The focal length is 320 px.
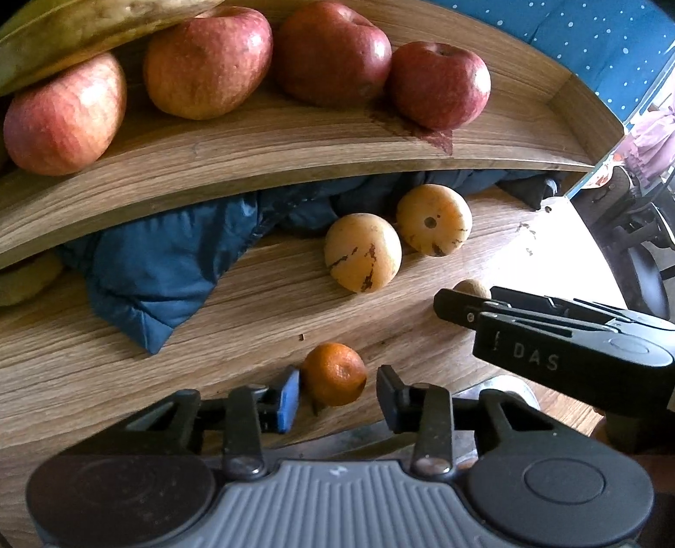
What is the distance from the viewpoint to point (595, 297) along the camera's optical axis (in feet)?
0.881

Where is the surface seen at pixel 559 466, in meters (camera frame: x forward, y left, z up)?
(0.047, -0.049, -0.041)

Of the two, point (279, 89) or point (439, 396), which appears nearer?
point (439, 396)

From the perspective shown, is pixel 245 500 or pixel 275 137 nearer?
pixel 245 500

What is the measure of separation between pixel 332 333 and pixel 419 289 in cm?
6.9

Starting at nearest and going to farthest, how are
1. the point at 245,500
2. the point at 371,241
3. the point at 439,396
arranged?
the point at 245,500 < the point at 439,396 < the point at 371,241

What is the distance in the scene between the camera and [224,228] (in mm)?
154

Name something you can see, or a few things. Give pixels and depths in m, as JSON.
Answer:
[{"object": "wooden table", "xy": [120, 367], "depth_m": 0.139}, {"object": "small orange mandarin", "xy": [334, 374], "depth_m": 0.147}, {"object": "blue jacket", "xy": [163, 272], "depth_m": 0.145}]

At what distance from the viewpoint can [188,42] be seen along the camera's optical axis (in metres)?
0.098

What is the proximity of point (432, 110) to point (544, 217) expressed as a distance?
8.77 inches

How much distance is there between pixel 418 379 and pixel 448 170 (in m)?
0.144

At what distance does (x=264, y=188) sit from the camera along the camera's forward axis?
14.8cm

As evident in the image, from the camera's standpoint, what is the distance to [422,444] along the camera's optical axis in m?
0.066

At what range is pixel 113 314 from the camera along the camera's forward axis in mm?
140

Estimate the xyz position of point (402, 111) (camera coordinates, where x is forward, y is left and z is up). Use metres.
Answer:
(0.177, -0.039, 0.101)

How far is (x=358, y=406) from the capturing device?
0.541 feet

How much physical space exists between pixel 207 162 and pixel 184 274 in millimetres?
59

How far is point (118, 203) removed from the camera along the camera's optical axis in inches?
4.45
